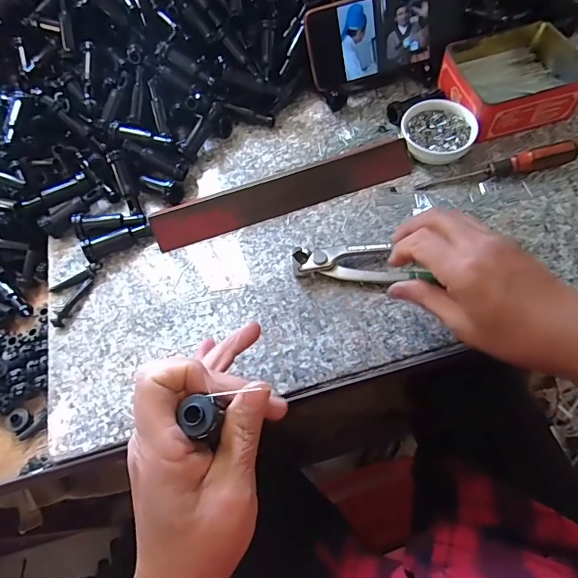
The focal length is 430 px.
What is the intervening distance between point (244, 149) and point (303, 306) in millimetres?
202

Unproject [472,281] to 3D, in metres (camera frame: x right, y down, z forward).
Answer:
(0.112, -0.006, 0.258)

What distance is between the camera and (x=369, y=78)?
1.579 feet

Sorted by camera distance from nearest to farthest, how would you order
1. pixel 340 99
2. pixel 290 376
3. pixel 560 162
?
pixel 290 376 < pixel 560 162 < pixel 340 99

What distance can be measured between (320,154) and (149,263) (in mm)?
211

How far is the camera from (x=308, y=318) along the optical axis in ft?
1.22

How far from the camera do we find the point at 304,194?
0.42m

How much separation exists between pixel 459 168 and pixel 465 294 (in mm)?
219

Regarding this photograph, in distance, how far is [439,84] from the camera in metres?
0.47

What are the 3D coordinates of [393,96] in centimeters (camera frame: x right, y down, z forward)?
(12.1, -22.4, 48.0)

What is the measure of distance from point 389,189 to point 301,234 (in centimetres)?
10.2

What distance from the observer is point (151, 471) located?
0.20 meters

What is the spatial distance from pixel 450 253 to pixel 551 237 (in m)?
0.18

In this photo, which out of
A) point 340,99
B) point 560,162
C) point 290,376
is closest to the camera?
point 290,376

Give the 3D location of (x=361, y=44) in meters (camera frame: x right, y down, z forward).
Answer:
(0.077, -0.262, 0.441)

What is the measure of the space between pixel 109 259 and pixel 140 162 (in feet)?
0.35

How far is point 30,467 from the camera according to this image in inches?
14.23

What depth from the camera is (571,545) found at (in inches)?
15.17

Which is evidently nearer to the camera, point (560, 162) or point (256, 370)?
point (256, 370)

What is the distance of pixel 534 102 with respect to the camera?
16.59 inches

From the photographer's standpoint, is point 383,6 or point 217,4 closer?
point 383,6

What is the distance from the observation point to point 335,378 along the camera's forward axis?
35.0 cm

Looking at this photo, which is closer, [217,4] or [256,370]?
[256,370]
